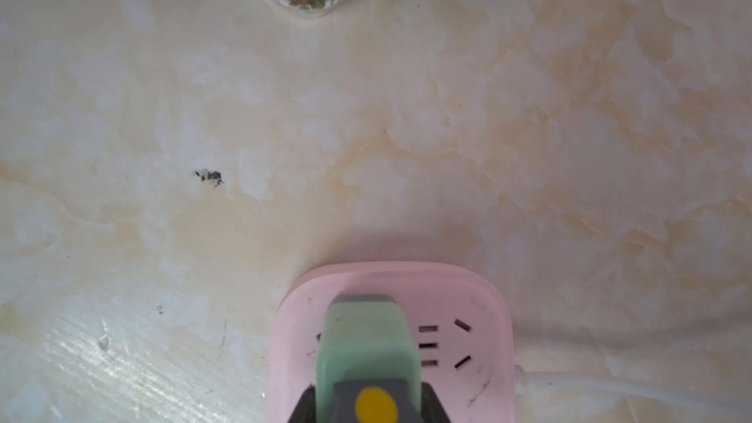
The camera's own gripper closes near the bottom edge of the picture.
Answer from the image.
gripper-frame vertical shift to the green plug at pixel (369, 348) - Up: 0.027 metres
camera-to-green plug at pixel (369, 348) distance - 0.079 metres
